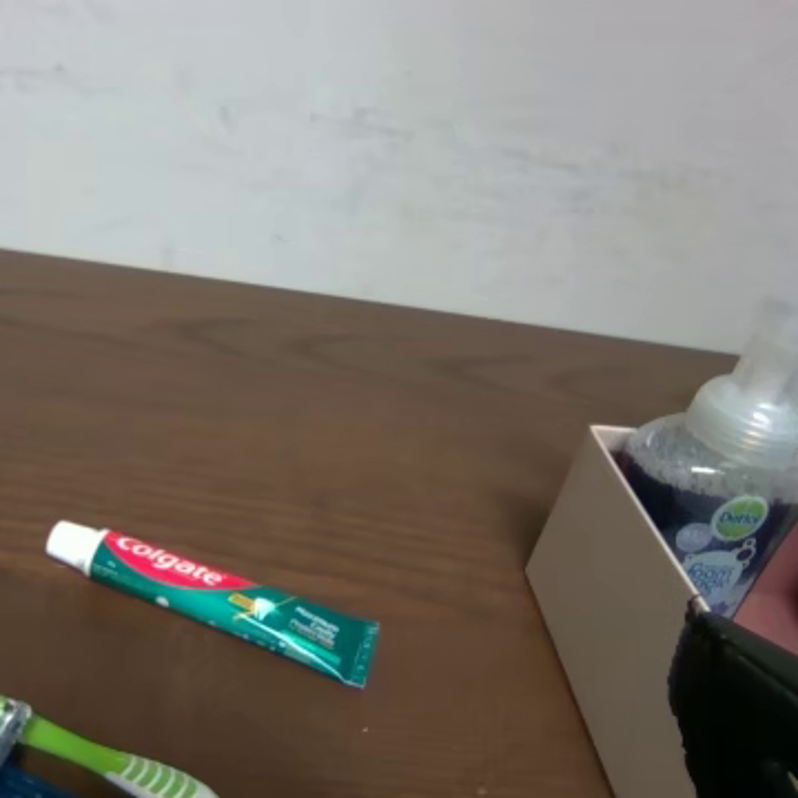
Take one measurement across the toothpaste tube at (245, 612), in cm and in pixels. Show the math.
Real size ≈ 14.5 cm
Edges: (47, 543), (371, 656)
Size in pixels = √((371 - 47)² + (656 - 543)²) = 343 px
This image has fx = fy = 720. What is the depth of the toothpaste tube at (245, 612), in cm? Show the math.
Depth = focal length · real size / size in pixels = 720 · 14.5 / 343 = 30.4 cm
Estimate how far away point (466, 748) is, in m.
0.273
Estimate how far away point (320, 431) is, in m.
0.443
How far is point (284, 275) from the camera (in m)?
0.610
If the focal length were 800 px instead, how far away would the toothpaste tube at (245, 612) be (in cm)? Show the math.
Depth = focal length · real size / size in pixels = 800 · 14.5 / 343 = 33.8 cm
